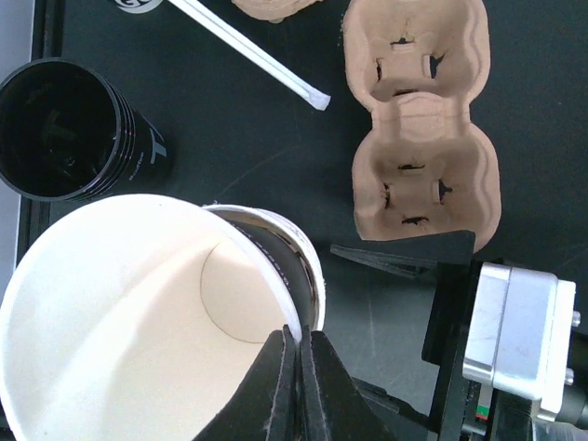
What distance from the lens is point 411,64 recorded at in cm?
30.7

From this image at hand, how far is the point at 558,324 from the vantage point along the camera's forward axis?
0.116 m

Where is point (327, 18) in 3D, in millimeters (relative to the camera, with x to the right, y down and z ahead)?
(30, -178, 320)

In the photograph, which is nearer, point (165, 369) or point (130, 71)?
point (165, 369)

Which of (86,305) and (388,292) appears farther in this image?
(388,292)

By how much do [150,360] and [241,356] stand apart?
42 millimetres

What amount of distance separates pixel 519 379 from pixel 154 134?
0.893 feet

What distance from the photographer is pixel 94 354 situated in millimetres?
131

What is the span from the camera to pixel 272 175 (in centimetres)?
32.1

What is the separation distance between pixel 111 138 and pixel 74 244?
0.226 meters

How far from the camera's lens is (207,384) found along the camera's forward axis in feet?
0.496

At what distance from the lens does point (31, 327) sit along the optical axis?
11.3 centimetres

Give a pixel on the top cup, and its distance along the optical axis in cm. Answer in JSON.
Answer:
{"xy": [118, 314], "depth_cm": 14.1}

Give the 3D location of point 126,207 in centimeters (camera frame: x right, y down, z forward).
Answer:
(-5.0, -0.4, 10.9)

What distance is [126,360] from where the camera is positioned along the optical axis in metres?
0.139

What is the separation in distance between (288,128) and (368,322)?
18.1 cm

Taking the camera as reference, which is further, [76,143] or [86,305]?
[76,143]

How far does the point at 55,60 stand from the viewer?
0.725 feet
